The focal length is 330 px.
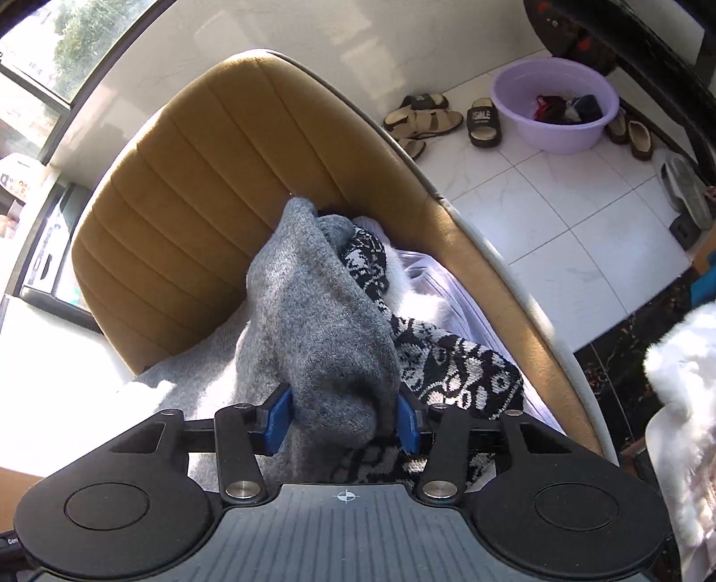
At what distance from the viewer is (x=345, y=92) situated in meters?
1.161

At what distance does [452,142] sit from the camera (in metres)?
1.090

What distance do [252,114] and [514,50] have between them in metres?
1.518

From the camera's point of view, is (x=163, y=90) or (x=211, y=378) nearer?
(x=211, y=378)

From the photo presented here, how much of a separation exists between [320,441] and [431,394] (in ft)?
0.233

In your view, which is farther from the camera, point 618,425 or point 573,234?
point 573,234

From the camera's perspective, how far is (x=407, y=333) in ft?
0.625

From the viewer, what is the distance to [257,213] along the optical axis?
1.146 feet

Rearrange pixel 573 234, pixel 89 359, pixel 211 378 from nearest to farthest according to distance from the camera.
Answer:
pixel 211 378 < pixel 573 234 < pixel 89 359

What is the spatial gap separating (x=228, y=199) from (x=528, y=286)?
79.0 cm

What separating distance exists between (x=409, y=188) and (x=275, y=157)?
13.4 cm

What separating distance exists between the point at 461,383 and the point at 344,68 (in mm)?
1344

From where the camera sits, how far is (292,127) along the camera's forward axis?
286mm

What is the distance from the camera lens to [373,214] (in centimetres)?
32.3

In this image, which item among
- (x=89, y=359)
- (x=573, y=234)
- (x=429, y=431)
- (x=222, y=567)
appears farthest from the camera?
(x=89, y=359)

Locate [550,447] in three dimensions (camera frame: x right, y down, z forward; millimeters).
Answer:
(53, 34, 69)

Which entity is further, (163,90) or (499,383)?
(163,90)

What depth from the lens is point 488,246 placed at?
0.273 m

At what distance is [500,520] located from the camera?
4.6 cm

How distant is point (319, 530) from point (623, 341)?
93.1 centimetres

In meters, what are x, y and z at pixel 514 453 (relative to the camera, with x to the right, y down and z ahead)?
(0.040, 0.032, 0.066)

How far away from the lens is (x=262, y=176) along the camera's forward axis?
0.321 meters

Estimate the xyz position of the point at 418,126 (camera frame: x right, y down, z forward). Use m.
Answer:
(0.306, -0.727, 1.147)
